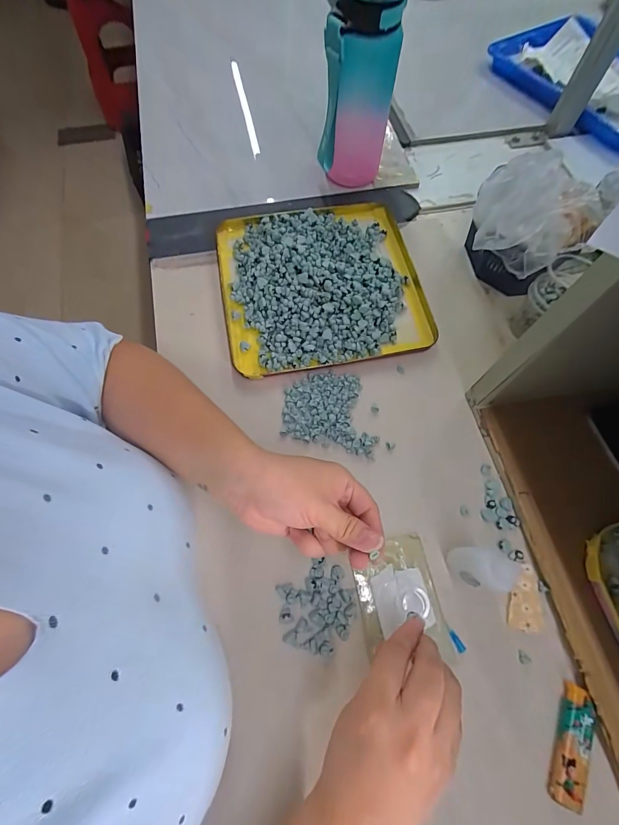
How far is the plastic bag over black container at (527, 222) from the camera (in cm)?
39.2
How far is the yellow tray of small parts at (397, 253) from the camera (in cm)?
43.9
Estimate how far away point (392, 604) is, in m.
0.313
